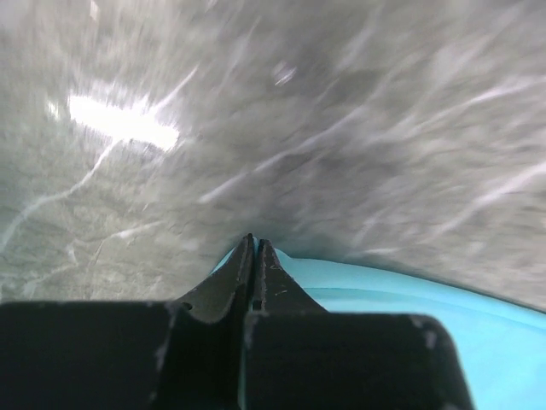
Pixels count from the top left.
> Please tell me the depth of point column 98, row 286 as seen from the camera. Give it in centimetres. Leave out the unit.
17.3
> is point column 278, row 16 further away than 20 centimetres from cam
no
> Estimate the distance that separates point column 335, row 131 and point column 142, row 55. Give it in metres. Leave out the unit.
0.082
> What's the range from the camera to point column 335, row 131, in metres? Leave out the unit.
0.145
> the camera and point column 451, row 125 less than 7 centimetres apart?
no
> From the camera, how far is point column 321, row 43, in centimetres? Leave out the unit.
12.6
